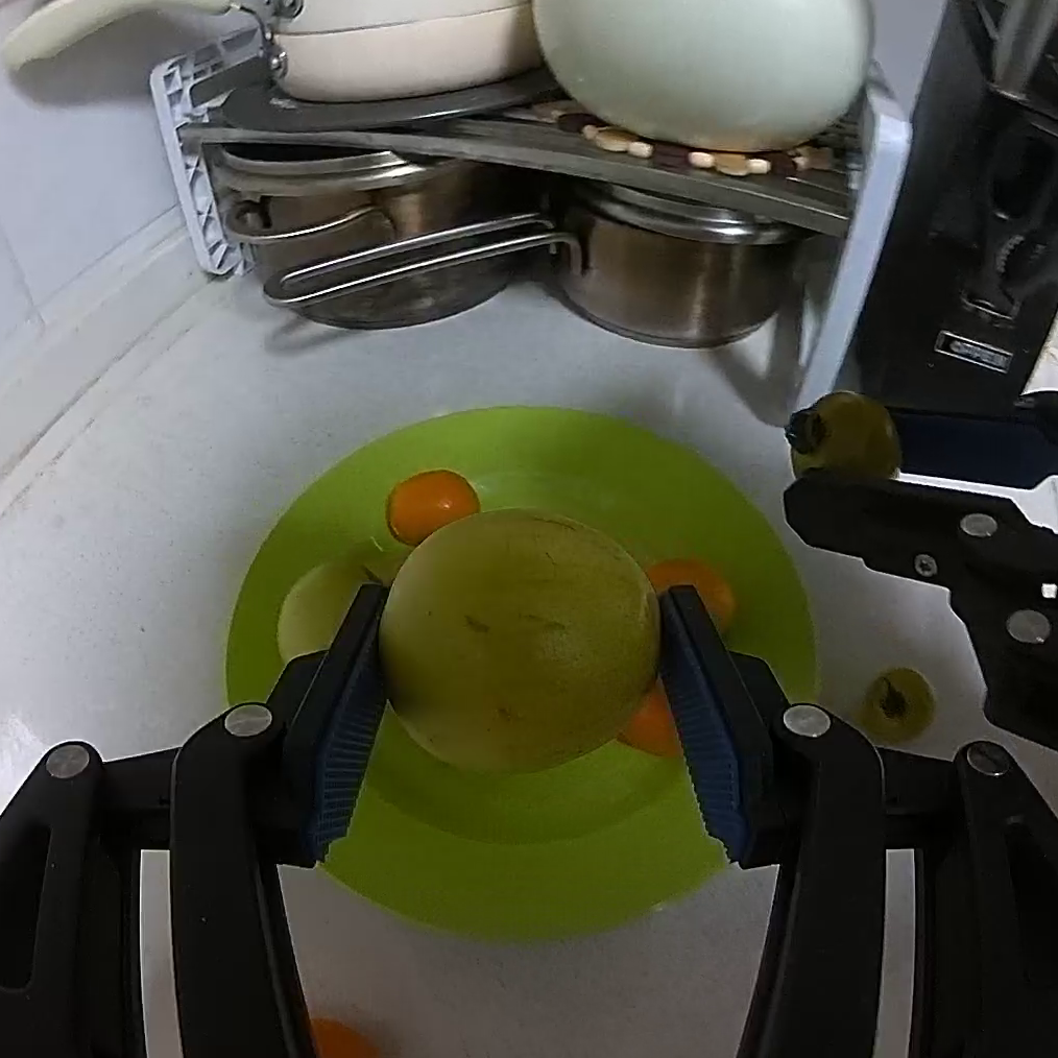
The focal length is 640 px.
(1) To reach the big yellow fruit near 519,623, which is stationary, would the black OPPEIN knife block near 1011,195 move closer to the camera or farther from the camera?
Solution: Closer
(2) The black OPPEIN knife block near 1011,195 is the destination. Which way should the big yellow fruit near 519,623 be pushed: left or right?
Solution: Right
(3) Does the big yellow fruit near 519,623 lie farther from the camera than the orange near 426,501, or closer to it?
Solution: Closer
(4) The green plate near 571,849 is the destination. Which way should the black OPPEIN knife block near 1011,195 be pushed: left or right?
Solution: Left
(5) I need the black OPPEIN knife block near 1011,195 at the orange near 426,501. Do I move it left or right in the picture?
Solution: Left
(6) Quick one: the big yellow fruit near 519,623 wider than 0.03 m?
Solution: Yes
